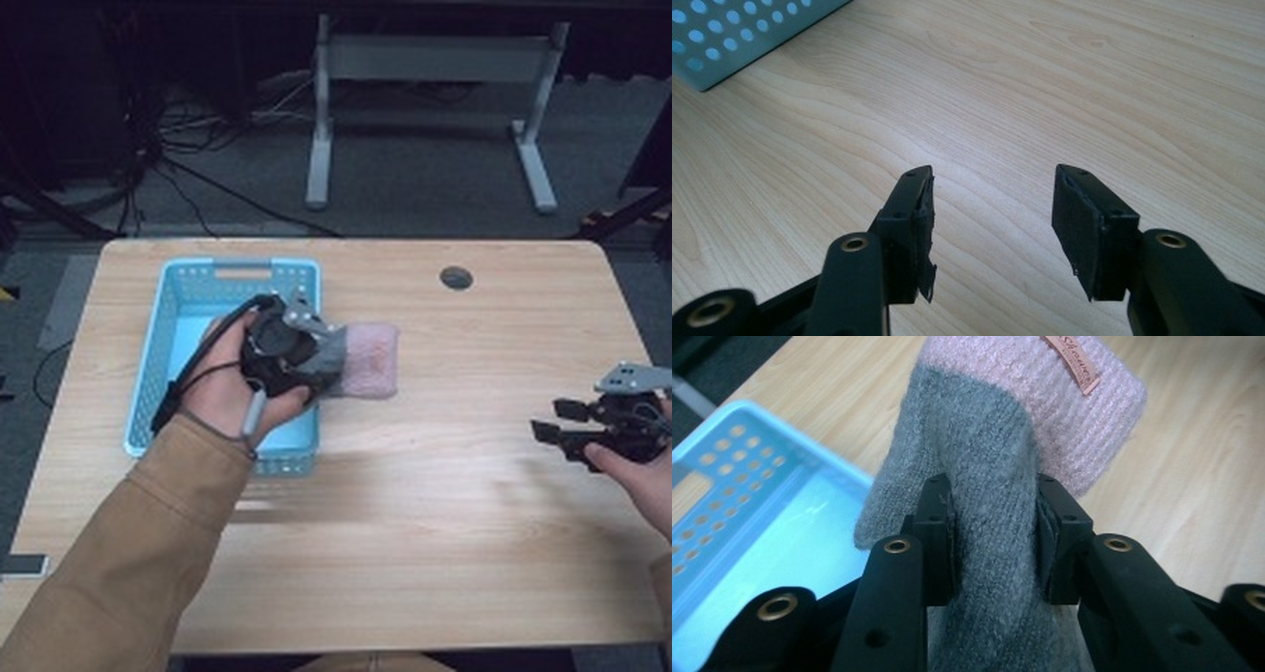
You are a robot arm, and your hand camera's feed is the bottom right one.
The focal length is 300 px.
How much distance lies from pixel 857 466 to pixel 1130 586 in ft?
0.947

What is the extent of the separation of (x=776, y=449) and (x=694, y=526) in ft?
0.289

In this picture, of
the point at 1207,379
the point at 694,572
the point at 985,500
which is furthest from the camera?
the point at 1207,379

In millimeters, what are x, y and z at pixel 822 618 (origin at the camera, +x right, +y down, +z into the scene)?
(-31, 24, 64)

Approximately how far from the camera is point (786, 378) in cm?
36.5

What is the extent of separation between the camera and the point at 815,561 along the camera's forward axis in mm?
269

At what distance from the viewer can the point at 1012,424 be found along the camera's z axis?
0.093m

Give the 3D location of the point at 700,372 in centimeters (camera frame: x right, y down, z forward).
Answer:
(-119.1, -58.8, 134.5)

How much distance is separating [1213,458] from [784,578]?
393mm

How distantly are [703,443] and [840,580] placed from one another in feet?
0.479

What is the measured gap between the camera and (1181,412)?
0.285 metres

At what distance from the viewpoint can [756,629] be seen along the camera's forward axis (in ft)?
0.174

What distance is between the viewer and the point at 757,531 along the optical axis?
0.281 meters

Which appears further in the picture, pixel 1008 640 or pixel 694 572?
pixel 694 572

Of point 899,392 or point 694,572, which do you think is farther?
point 899,392

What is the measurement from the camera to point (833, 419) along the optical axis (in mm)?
332

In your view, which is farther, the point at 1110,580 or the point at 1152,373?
the point at 1152,373

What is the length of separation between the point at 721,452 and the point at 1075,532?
27.7cm

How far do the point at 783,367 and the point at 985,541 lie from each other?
16.29 inches

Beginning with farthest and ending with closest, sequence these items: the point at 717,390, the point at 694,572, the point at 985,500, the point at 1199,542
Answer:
1. the point at 717,390
2. the point at 694,572
3. the point at 1199,542
4. the point at 985,500

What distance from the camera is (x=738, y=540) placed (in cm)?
27.7

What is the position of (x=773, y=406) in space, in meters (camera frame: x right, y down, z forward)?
(-0.226, -0.113, 0.350)

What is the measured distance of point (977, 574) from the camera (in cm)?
8.3
